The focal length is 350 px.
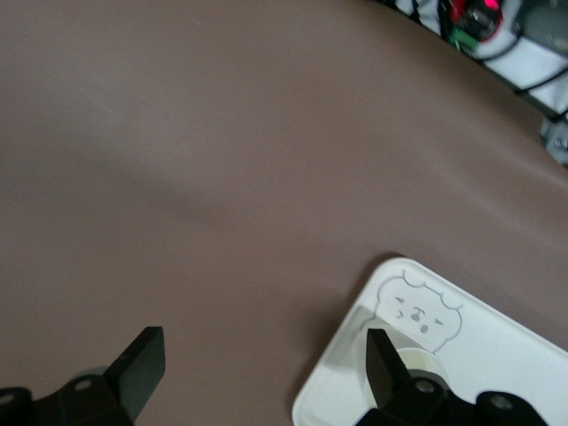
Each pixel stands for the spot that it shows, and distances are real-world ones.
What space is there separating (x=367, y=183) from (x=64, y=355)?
36.3 cm

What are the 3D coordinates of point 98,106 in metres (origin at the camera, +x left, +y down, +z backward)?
(0.188, -0.109, -0.339)

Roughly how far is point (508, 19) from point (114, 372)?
40.8cm

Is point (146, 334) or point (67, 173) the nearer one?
point (146, 334)

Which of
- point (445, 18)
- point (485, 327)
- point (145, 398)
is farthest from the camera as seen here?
point (485, 327)

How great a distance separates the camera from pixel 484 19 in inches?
12.56

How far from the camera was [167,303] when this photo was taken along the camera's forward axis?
0.356 meters

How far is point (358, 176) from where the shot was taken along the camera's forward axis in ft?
1.176

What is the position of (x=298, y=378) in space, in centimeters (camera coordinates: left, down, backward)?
(-1.3, 17.4, -36.9)

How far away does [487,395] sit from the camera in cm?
9.9

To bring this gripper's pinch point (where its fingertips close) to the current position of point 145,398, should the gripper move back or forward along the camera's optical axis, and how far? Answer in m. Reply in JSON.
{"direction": "back", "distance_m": 0.031}

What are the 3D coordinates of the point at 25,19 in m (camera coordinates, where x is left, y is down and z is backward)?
(0.252, -0.190, -0.330)

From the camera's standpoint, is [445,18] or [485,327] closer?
[445,18]

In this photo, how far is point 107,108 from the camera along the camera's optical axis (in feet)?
1.116

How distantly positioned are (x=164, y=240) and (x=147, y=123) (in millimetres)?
119

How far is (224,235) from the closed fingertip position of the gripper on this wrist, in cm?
20.3

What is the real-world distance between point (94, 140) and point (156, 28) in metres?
0.127

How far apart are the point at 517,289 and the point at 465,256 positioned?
72mm

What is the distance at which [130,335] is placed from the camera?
356 millimetres

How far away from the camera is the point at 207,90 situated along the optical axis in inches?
13.56

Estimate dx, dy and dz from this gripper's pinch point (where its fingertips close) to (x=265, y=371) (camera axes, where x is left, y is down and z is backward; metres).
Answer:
(0.012, 0.103, -0.203)

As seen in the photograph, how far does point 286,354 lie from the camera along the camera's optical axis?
0.367 m

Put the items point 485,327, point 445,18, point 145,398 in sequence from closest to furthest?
point 145,398
point 445,18
point 485,327

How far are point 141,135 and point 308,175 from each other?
0.567 feet

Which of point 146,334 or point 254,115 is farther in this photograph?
point 254,115

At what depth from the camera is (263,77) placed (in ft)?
1.137

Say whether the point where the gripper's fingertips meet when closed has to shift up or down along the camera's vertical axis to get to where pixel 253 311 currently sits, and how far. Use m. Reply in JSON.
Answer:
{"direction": "down", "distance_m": 0.038}
